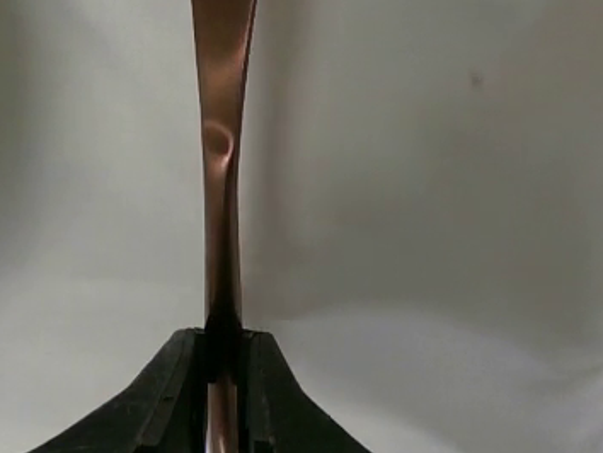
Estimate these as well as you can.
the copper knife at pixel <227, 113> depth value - 0.114 m
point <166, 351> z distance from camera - 0.127 m
